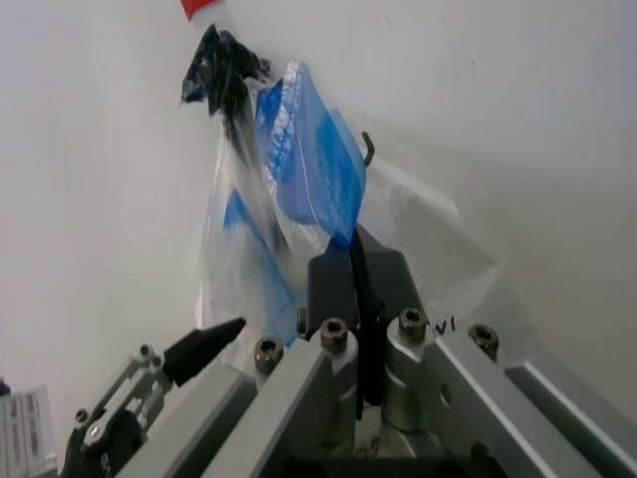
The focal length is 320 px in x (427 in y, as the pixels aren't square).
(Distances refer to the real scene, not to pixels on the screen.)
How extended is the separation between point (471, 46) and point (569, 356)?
0.271 meters

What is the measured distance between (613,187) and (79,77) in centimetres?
65.0

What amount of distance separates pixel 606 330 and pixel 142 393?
0.439 metres

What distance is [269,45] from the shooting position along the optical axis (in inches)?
14.91

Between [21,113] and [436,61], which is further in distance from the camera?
[21,113]

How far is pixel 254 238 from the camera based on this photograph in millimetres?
372

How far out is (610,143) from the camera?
0.313 m

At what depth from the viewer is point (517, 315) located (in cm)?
35.0

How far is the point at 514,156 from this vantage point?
1.096 feet

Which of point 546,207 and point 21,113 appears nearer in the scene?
point 546,207

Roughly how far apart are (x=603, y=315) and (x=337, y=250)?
0.361 m

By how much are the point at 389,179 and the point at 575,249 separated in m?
0.199

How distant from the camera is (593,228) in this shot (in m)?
0.326

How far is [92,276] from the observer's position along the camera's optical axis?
482 millimetres

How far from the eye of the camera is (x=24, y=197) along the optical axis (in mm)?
497

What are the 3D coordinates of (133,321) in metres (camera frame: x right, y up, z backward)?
(-0.265, -0.086, -0.472)

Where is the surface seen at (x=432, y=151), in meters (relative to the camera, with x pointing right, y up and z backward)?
(0.129, 0.074, -0.352)

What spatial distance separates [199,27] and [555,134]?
0.408 meters

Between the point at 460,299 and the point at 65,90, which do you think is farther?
the point at 65,90

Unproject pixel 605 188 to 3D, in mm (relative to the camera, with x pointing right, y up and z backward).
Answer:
(292, 41, -319)

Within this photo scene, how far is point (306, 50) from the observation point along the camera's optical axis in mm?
370
